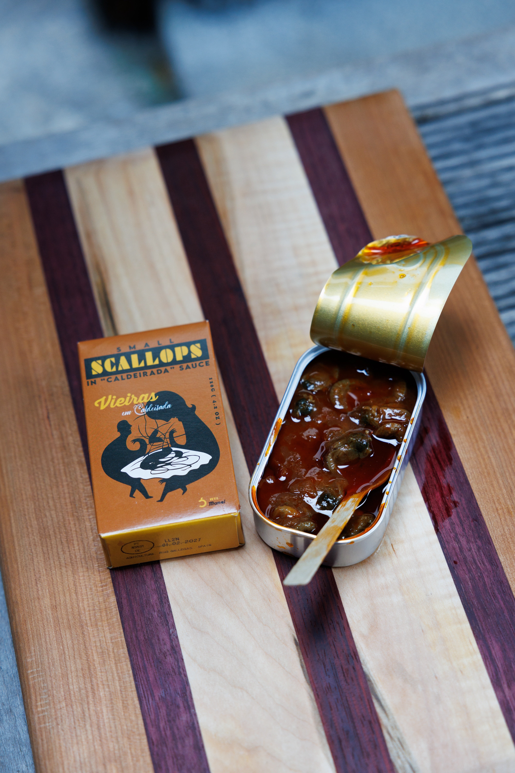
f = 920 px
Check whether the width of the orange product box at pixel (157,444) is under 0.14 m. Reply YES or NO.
YES
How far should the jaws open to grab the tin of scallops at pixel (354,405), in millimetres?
60
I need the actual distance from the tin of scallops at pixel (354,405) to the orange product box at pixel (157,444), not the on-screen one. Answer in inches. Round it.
4
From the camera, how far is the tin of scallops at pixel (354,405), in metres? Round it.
0.42
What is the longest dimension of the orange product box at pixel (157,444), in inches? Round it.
4
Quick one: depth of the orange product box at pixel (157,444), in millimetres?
408
